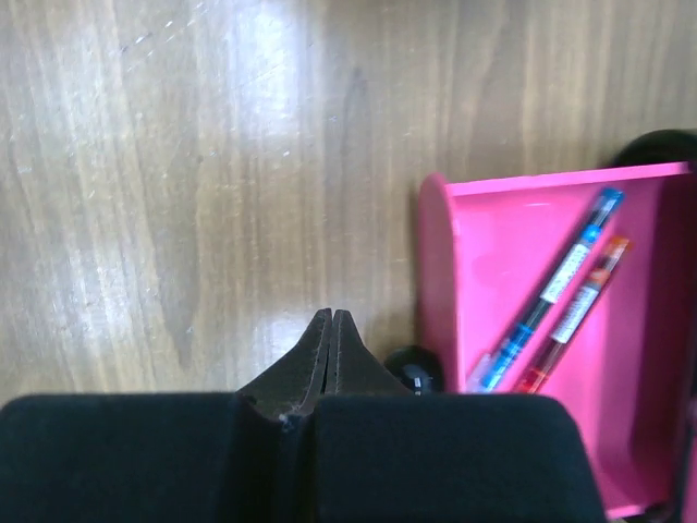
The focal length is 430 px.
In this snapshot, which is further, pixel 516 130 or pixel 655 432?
pixel 655 432

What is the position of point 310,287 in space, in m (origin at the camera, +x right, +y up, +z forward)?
(-0.019, -0.011, 0.199)

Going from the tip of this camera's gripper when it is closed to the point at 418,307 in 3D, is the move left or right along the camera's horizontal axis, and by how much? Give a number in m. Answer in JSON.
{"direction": "right", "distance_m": 0.039}

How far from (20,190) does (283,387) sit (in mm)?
153

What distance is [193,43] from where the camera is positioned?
0.549 feet

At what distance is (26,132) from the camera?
16.2 centimetres

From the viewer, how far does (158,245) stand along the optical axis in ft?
0.594

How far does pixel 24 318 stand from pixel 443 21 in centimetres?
21.9

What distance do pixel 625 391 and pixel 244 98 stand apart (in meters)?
0.243

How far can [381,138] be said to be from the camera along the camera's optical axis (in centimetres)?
19.1

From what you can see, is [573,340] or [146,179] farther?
[573,340]

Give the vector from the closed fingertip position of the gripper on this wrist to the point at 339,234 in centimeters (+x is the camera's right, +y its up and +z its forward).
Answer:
(0.0, 3.3, 4.7)

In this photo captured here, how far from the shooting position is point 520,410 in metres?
0.034

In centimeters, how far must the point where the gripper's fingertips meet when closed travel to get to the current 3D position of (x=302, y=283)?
5.3

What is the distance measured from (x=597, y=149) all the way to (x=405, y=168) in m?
0.102

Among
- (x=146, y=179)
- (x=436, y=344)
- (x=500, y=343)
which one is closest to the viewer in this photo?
(x=146, y=179)

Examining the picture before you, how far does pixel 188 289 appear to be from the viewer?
188 millimetres

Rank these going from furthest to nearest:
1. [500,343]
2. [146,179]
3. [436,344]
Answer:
[500,343], [436,344], [146,179]

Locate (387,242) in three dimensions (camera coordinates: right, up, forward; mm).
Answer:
(17, 10, 202)

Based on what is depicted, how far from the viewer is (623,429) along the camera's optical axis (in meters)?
0.235

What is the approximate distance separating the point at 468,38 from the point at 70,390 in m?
0.236

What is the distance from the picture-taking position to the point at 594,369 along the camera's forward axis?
227 mm

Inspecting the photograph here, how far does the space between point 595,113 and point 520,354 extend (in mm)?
126

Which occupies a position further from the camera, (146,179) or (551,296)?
(551,296)

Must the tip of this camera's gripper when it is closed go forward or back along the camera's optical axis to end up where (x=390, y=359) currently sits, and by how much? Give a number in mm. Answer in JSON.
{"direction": "forward", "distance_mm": 42}

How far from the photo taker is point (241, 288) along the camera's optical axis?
0.192m

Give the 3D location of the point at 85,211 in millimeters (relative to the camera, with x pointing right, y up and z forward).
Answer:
(-108, 21, 172)
